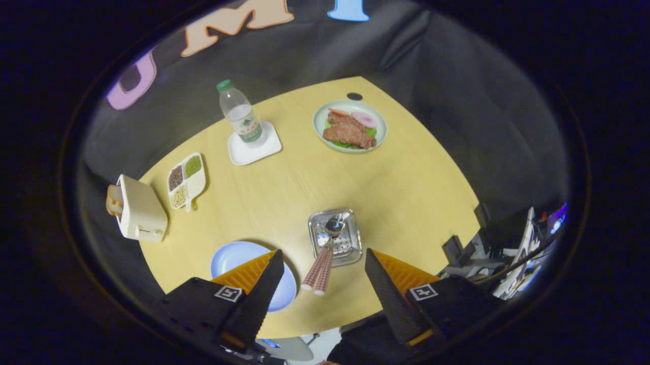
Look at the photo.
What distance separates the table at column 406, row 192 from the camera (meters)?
0.385 m

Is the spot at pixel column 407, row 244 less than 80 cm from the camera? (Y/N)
Y

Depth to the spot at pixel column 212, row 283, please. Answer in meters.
0.061 m

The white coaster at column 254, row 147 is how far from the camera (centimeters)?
39.7 cm

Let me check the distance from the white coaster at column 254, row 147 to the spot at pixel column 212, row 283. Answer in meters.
0.407 m

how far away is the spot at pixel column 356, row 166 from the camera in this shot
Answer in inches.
15.9 in

